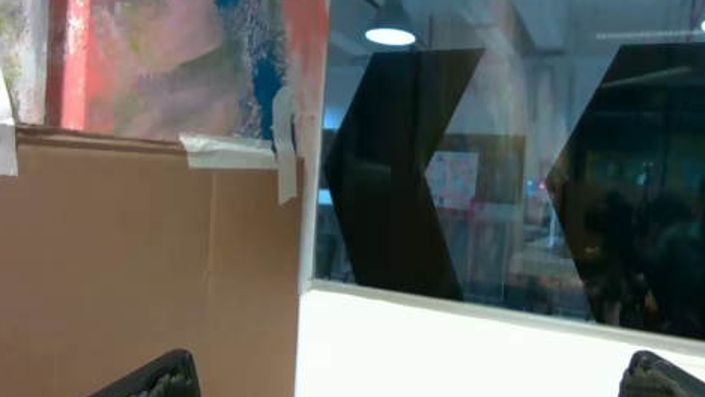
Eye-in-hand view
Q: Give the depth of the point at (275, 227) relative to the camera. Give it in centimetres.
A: 83.1 centimetres
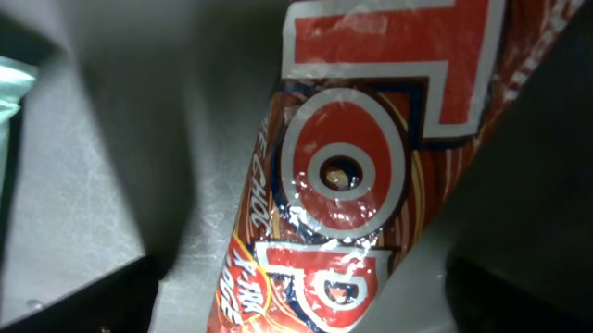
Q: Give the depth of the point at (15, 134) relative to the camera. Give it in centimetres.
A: 8.5 centimetres
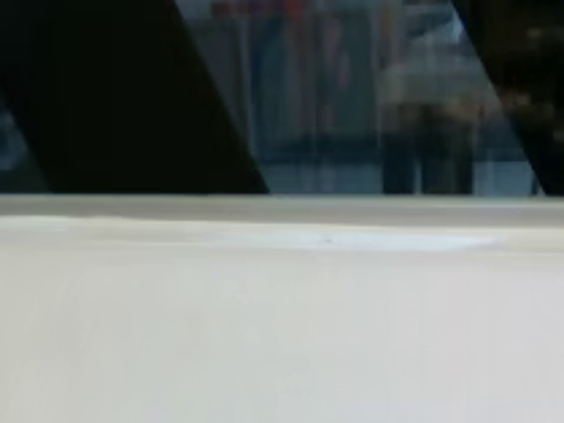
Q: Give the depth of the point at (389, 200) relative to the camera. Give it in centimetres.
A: 70.4 centimetres
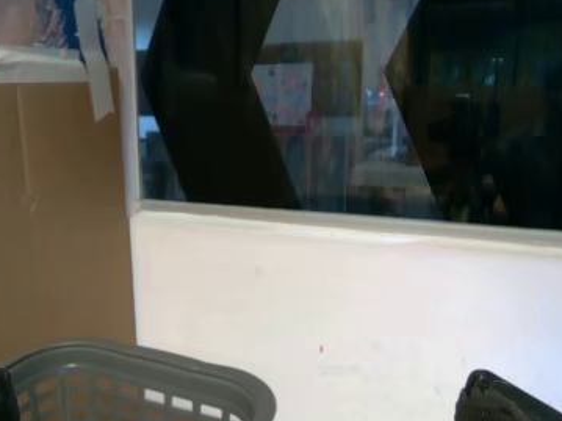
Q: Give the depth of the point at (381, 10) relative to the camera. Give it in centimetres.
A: 72.9 centimetres
